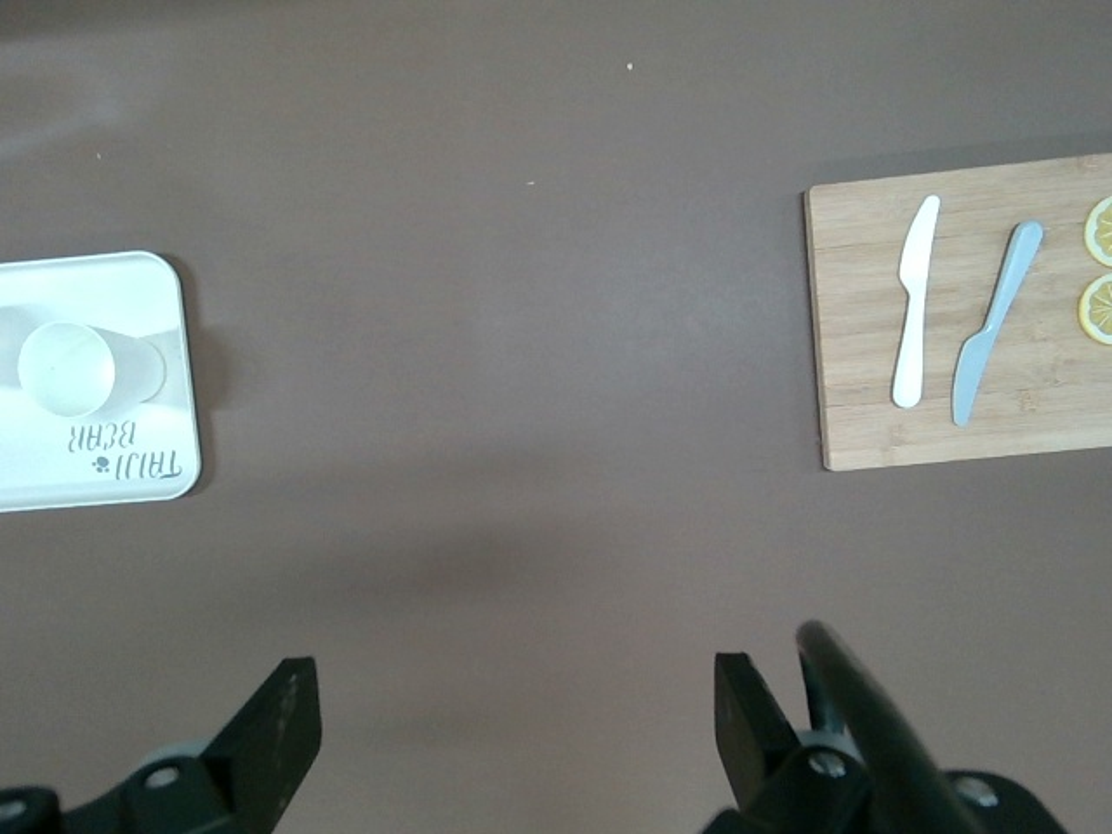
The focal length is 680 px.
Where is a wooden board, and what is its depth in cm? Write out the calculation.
Pixel: (1045, 400)
Opposite edges: (957, 171), (979, 457)
Size in the image = √((979 - 957)² + (457 - 171)²) = 287 px
True size ≈ 23.7 cm
Distance from the camera = focal length × true size / size in the image = 680 × 23.7 / 287 = 56.2 cm
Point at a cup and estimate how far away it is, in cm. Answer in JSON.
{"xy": [79, 369], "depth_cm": 56.8}
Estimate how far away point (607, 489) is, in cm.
58.9
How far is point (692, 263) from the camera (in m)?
0.57
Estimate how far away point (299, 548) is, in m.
0.60
